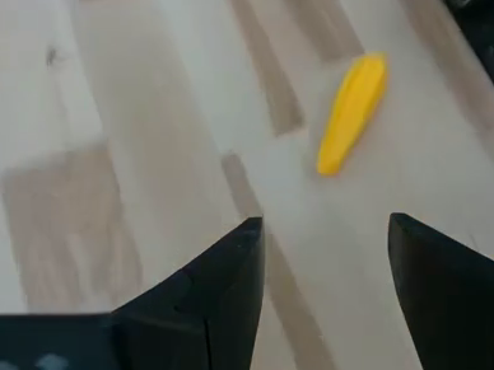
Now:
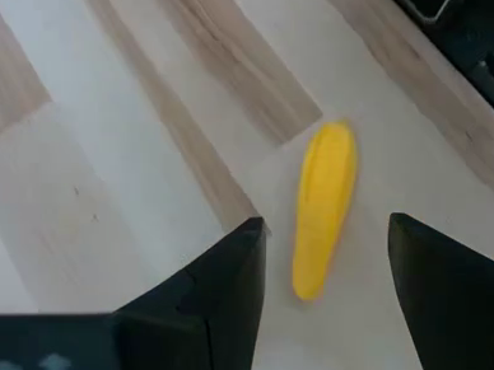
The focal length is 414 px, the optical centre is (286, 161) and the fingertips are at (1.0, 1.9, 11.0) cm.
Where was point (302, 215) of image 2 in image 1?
[339, 111]
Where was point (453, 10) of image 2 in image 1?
out of view
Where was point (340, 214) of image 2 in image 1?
[366, 118]
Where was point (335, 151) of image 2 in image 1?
[370, 76]
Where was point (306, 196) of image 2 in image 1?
[342, 103]
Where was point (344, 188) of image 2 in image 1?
[371, 103]
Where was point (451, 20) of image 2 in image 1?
[476, 9]
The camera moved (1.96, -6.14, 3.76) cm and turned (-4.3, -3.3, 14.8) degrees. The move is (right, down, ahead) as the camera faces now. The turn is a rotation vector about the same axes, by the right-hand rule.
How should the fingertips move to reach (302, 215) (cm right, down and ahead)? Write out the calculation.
Same point in image 1: (339, 111)
Lens distortion: small
Corrected for the turn = (339, 111) rotated by (4.3, 3.3, -14.8) degrees = (345, 64)
Disparity in y = 64 - 215 = -151 px
Pixels from centre = 64 - 161 = -97 px
Depth = (focal length · move down - pixels from centre · move ahead) / disparity = (414 · (-6.14) - (-97) · 3.76) / (-151) = (-2541.96 - (-364.72)) / (-151) = -2177.24 / (-151) = 14.4 cm
Right of the camera = (x - centre x) · depth / focal length = (302 - 286) · 14.4 / 414 = 0.6 cm
Down from the camera = (y - centre y) · depth / focal length = (215 - 161) · 14.4 / 414 = 1.9 cm
Offset = (right, down, depth) - fingertips = (0.6, 1.9, 14.4) - (1.0, 1.9, 11.0) = (-0.4, 0.0, 3.4) cm
Is that point where the fingertips would close? no
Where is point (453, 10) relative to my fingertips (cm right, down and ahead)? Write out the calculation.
Same point in image 1: out of view, so can't triangulate
Depth ≈ 15.1 cm
Right of the camera = (x - centre x) · depth / focal length = (453 - 286) · 15.1 / 414 = 6.1 cm
Down from the camera = (y - centre y) · depth / focal length = (10 - 161) · 15.1 / 414 = -5.5 cm
Offset = (right, down, depth) - fingertips = (6.1, -5.5, 15.1) - (1.0, 1.9, 11.0) = (5.1, -7.4, 4.1) cm
Is that point where the fingertips would close? no
